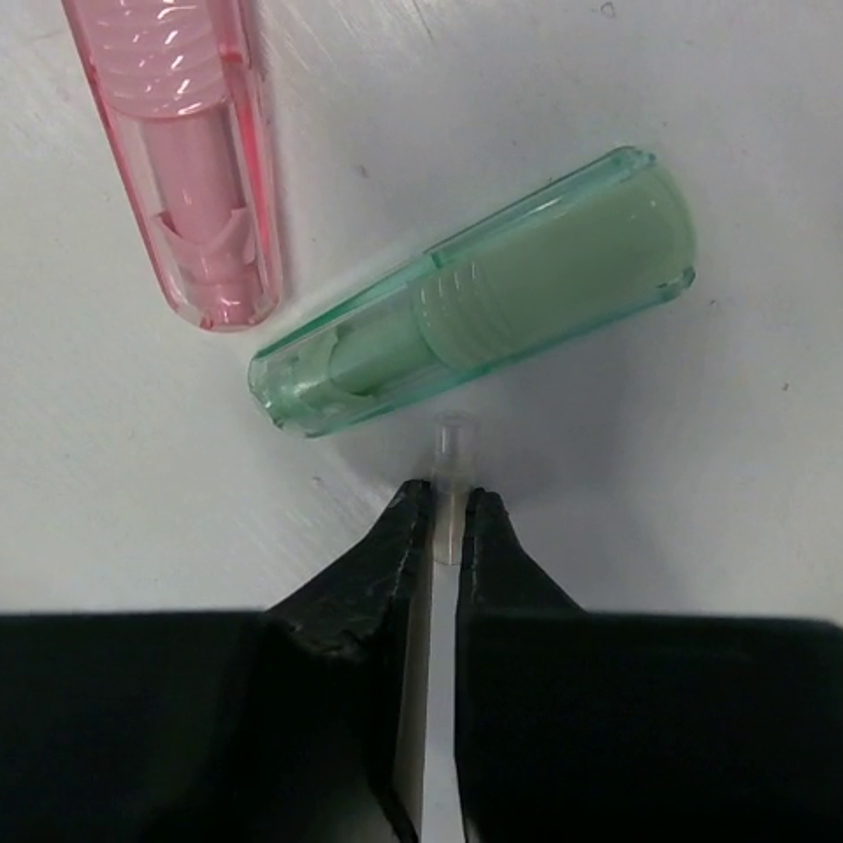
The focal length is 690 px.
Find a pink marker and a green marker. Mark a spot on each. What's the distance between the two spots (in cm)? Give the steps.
Pink marker: pixel (194, 158), depth: about 10.9 cm
Green marker: pixel (480, 295), depth: about 11.9 cm
Gap across the image: about 5.0 cm
Depth gap = 11.9 - 10.9 = 1.0 cm
Total distance = sqrt(gap across the image^2 + depth gap^2) = sqrt(5.0^2 + 1.0^2) = 5.1 cm
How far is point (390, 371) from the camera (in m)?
0.127
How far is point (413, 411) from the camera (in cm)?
14.2
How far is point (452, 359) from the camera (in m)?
0.125
